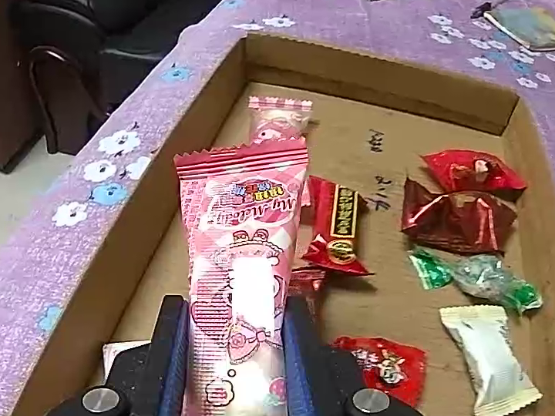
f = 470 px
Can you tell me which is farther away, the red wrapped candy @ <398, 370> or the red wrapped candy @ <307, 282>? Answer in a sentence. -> Out of the red wrapped candy @ <398, 370> and the red wrapped candy @ <307, 282>, the one further from the camera is the red wrapped candy @ <307, 282>.
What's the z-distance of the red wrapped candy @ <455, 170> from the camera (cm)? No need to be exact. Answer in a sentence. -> In this image, the depth of the red wrapped candy @ <455, 170> is roughly 25cm.
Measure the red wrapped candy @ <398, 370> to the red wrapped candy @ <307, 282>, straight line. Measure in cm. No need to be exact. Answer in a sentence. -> The red wrapped candy @ <307, 282> lies at a distance from the red wrapped candy @ <398, 370> of about 5cm.
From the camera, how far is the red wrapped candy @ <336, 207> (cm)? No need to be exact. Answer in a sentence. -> Along the camera's viewing axis, the red wrapped candy @ <336, 207> is 22cm out.
